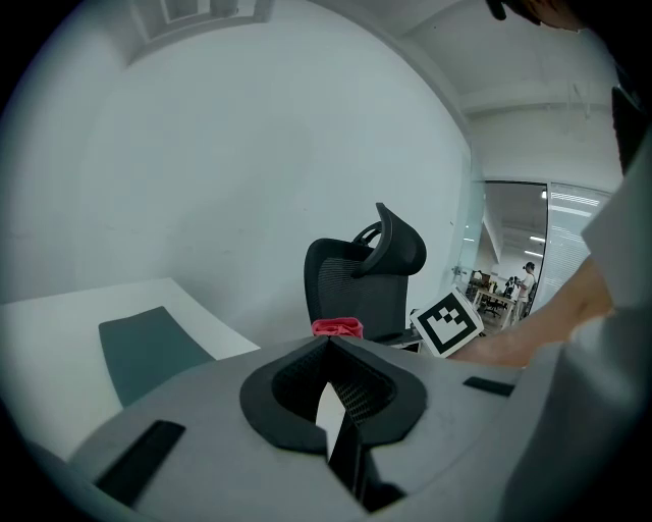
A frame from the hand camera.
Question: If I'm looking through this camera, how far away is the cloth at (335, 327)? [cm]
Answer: Roughly 21.4 cm.

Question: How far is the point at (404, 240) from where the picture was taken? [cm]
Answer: The point at (404, 240) sits about 42.5 cm away.

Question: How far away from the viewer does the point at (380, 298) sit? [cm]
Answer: 43.2 cm from the camera.

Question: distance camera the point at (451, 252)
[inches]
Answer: Somewhere near 48.8 in.

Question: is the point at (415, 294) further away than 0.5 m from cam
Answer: yes

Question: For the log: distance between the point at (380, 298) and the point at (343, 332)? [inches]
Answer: 10.2 in or so.

